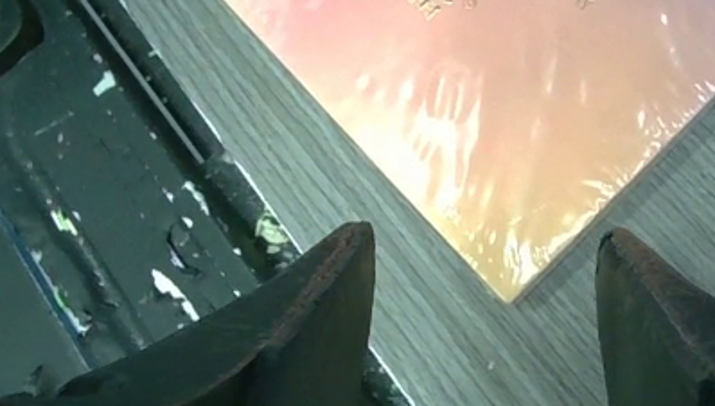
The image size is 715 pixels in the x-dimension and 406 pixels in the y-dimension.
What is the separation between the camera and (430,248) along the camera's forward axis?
0.751ft

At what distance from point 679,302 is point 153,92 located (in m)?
0.219

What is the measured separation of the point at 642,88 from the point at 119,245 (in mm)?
174

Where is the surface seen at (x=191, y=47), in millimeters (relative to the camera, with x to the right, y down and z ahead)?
(-55, -53, 274)

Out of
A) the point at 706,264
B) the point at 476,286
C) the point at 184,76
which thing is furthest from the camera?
the point at 184,76

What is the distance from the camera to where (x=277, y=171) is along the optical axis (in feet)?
0.831

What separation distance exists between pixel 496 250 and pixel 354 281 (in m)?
0.092

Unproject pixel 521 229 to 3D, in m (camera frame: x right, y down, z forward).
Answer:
(0.045, 0.007, 0.209)

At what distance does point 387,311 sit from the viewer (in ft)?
0.758

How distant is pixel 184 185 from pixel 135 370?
186mm

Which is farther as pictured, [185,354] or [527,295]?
[527,295]

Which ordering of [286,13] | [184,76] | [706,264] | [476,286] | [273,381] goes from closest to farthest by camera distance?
[273,381]
[706,264]
[476,286]
[286,13]
[184,76]

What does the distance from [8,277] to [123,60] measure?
0.267 feet

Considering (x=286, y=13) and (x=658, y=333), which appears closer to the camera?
(x=658, y=333)

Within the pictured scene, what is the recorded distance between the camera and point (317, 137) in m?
0.250

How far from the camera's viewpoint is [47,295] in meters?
0.275

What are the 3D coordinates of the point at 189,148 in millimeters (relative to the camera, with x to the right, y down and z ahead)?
(-54, -19, 270)

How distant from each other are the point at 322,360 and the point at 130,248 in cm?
17.7

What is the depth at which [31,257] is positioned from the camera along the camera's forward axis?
281 millimetres

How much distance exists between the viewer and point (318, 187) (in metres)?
0.247

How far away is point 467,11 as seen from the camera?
0.733 ft

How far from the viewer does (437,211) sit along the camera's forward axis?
0.722 feet

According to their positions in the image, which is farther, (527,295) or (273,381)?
(527,295)
